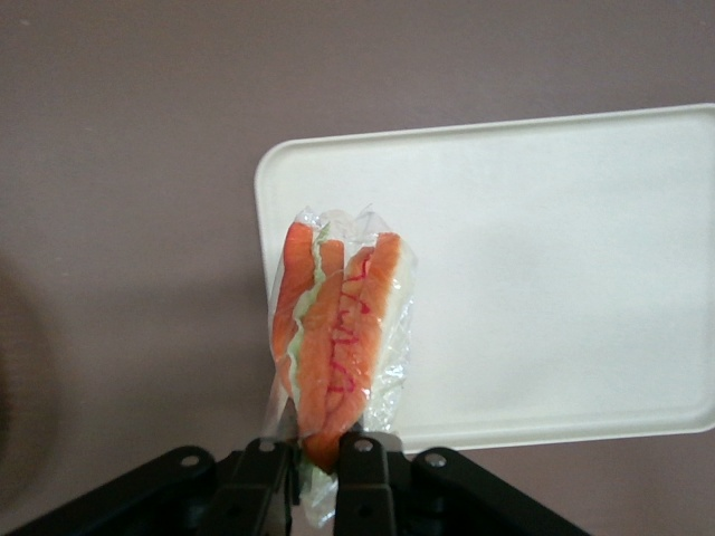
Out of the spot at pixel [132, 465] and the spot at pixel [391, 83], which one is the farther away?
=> The spot at pixel [132, 465]
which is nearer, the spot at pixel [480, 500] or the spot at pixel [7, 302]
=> The spot at pixel [480, 500]
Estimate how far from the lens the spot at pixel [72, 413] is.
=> About 38.2 centimetres
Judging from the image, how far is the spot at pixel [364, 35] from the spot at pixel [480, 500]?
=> About 33.6 centimetres
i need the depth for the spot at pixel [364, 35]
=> About 33.3 centimetres
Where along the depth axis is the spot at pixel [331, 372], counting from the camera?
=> About 12.7 centimetres
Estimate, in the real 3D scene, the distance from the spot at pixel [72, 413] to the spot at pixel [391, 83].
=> About 39.4 centimetres
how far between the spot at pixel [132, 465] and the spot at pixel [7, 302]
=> About 17.8 centimetres
